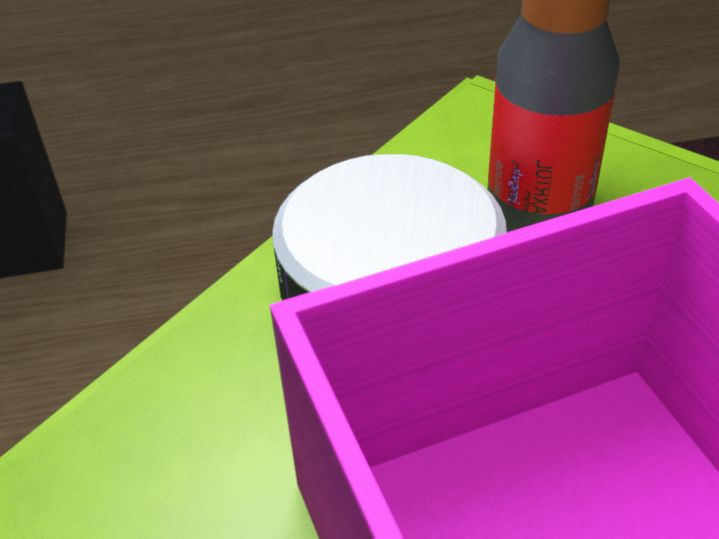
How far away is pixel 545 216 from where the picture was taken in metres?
0.355

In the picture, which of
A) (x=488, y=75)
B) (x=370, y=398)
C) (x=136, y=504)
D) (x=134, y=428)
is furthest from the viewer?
(x=488, y=75)

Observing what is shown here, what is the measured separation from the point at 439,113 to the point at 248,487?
21.9 centimetres

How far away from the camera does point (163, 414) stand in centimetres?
30.8

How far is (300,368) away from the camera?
0.213m

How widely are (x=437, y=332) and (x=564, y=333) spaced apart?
0.158 feet

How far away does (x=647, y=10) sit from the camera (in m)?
2.738

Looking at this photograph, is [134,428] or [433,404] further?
[134,428]

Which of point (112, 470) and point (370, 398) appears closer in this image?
point (370, 398)

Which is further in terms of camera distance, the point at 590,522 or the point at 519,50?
the point at 519,50

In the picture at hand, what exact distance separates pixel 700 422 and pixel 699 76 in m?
2.401

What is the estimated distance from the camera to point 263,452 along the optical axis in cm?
29.5

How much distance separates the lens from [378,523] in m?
0.183

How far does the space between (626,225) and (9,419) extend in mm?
1651

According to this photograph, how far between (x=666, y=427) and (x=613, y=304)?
0.159 feet

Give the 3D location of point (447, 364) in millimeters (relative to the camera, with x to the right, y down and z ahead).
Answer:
(26, 28, 266)

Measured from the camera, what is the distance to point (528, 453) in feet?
0.944

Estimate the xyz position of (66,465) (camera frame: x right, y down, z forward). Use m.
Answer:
(-0.096, 0.064, 0.294)

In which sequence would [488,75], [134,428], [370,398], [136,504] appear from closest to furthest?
1. [370,398]
2. [136,504]
3. [134,428]
4. [488,75]

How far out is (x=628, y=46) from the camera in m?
2.591

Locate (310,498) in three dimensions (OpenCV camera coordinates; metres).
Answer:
(-0.014, 0.067, 0.263)

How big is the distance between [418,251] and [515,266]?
6.7cm

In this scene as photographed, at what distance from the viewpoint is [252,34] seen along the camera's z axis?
2.720m
